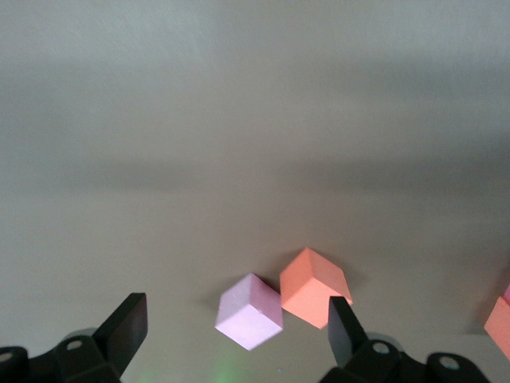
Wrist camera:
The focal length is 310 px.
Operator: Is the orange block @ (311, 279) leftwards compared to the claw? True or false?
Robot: false
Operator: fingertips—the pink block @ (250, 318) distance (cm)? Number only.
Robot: 24.0
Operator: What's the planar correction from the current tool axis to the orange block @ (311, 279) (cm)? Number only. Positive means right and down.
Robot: (7.2, 5.2)
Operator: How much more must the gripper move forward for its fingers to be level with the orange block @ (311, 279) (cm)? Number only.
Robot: 18.8
